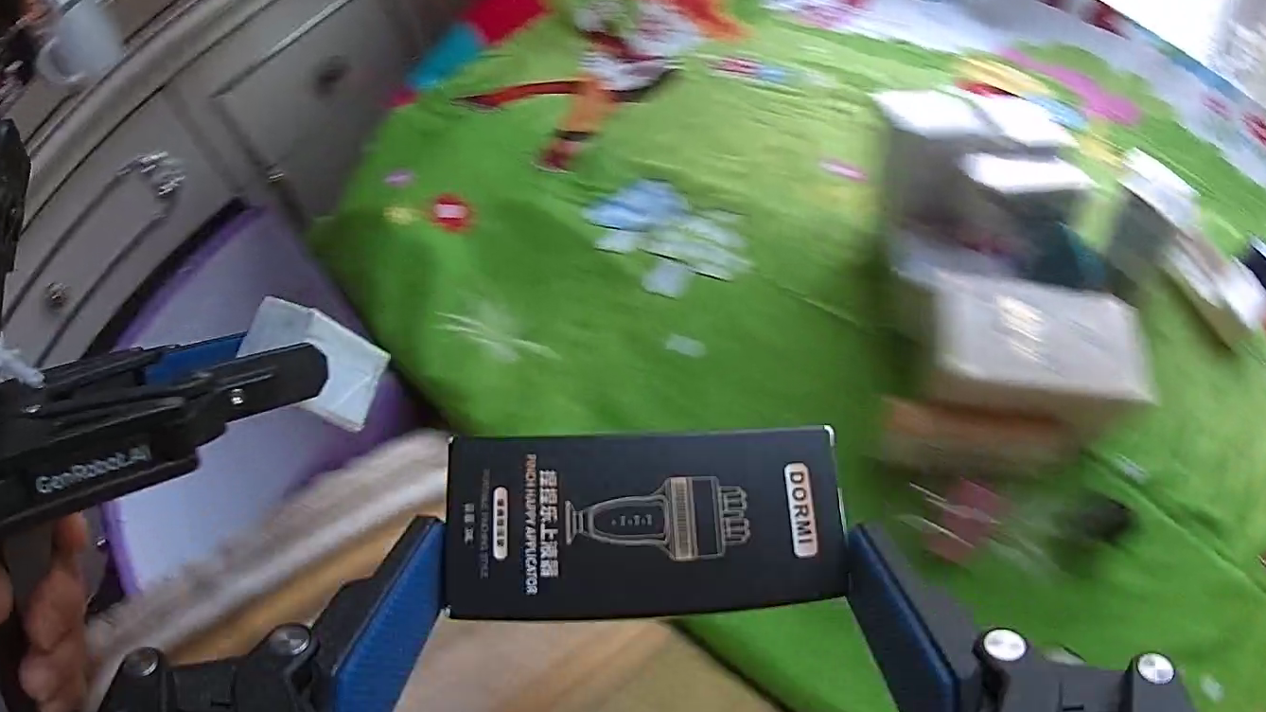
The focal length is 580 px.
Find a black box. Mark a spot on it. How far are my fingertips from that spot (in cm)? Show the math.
Where the fingertips would meet: at (653, 525), depth ≈ 12.9 cm
Black box: at (627, 525), depth ≈ 11.0 cm
Forward = object depth − fingertip depth = 11.0 − 12.9 = -1.9 cm
Right of the fingertips ≈ -0.5 cm
Down from the fingertips ≈ -0.5 cm
Distance = √(forward² + right² + down²) = √((-1.9)² + (-0.5)² + (-0.5)²) = 2.0 cm
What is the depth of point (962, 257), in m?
0.23
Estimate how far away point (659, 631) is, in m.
0.20
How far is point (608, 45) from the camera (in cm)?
43.0
